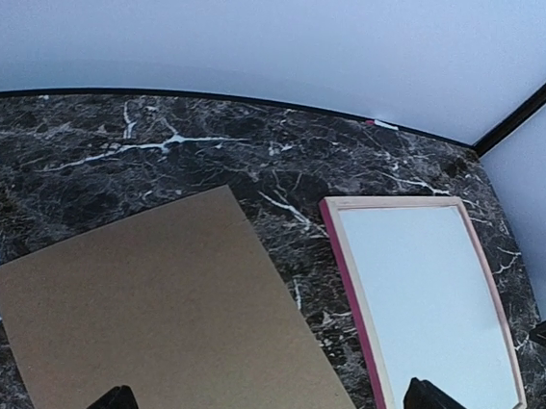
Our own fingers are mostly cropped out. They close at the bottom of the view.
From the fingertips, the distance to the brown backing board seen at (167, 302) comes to 257 millimetres.
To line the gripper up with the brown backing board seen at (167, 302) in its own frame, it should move 104 millimetres to the left and 113 millimetres down.
